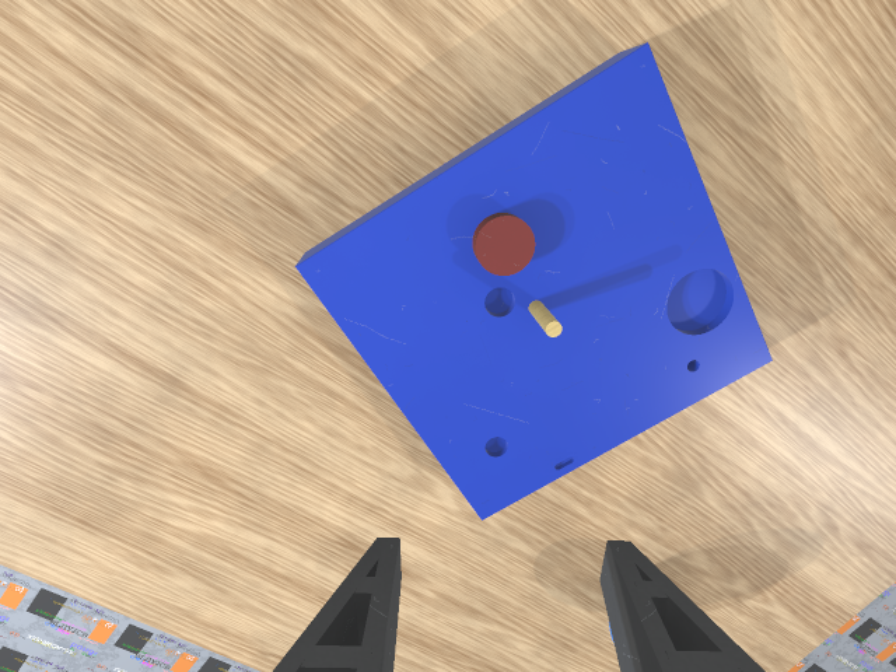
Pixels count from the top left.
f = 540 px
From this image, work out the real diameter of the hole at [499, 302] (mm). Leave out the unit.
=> 18
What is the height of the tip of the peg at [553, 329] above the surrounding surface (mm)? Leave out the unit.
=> 38
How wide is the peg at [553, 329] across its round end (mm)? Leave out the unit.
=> 9
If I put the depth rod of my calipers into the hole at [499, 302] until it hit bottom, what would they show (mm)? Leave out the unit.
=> 7
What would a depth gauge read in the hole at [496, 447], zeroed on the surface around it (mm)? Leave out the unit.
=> 6
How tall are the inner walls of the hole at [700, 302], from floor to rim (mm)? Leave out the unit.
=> 8
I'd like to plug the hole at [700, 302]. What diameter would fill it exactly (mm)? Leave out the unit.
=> 42
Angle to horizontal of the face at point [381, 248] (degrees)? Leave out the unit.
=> 0
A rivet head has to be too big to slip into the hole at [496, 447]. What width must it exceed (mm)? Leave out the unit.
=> 15
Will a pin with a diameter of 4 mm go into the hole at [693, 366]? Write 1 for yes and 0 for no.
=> 1
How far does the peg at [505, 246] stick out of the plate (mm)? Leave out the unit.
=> 12
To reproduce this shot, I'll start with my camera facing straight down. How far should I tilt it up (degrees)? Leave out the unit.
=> 21
